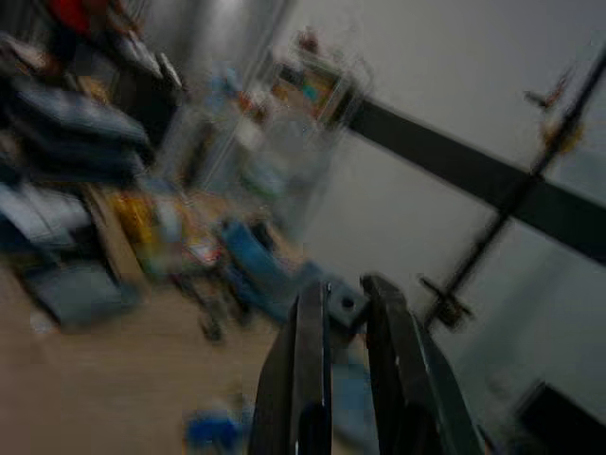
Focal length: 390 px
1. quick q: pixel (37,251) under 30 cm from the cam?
no
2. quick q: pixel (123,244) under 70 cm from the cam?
yes
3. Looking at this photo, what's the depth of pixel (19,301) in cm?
32.8
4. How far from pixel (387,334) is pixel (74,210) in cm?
46.9
